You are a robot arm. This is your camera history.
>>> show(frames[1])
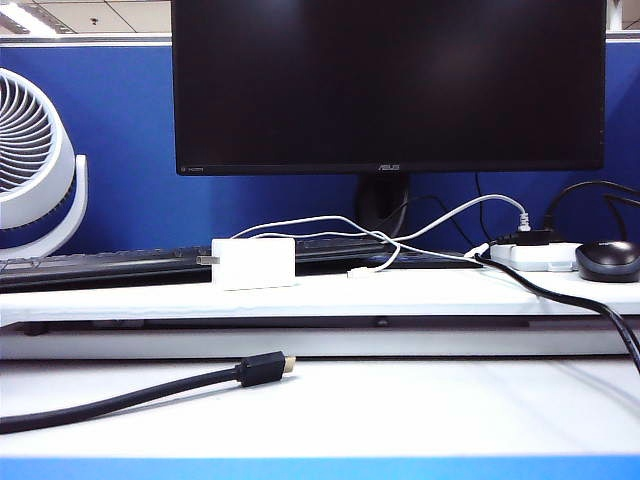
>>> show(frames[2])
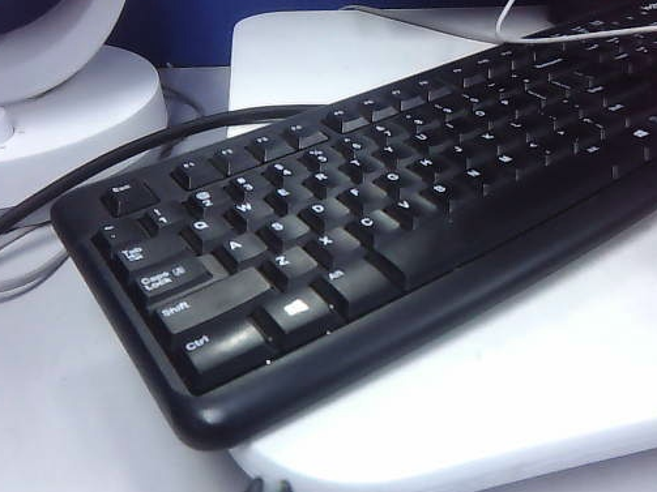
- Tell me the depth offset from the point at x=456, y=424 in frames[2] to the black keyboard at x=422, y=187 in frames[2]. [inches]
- By about 2.3 inches.
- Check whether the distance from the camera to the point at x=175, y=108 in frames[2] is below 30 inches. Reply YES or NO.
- YES
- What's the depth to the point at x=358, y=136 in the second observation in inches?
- Approximately 10.8 inches.
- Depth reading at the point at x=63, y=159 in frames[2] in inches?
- 13.6 inches or so.
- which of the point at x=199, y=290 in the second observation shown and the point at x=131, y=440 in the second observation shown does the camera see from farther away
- I think the point at x=131, y=440 in the second observation shown.
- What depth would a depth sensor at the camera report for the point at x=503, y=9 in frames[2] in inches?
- 20.7 inches.
